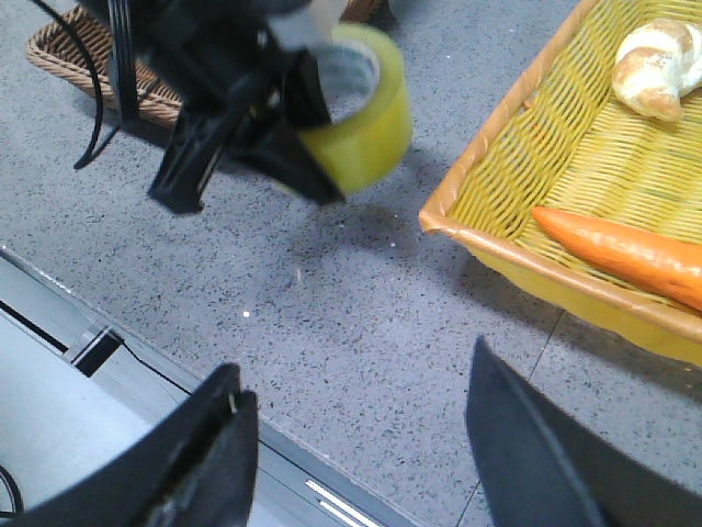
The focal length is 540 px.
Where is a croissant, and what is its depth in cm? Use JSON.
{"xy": [659, 57], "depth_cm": 39.6}
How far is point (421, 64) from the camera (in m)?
0.517
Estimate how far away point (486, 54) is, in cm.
51.4
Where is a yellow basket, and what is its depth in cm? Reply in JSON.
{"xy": [559, 145], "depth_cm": 39.5}
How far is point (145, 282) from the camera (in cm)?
39.1
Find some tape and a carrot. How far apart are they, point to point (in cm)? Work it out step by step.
Tape: pixel (362, 147), depth ≈ 31.5 cm
Carrot: pixel (659, 264), depth ≈ 29.9 cm
Gap across the image ≈ 17.6 cm
Depth gap = 31.5 − 29.9 = 1.6 cm
Distance = √(gap across the image² + depth gap²) = √(17.6² + 1.6²) = 17.7 cm
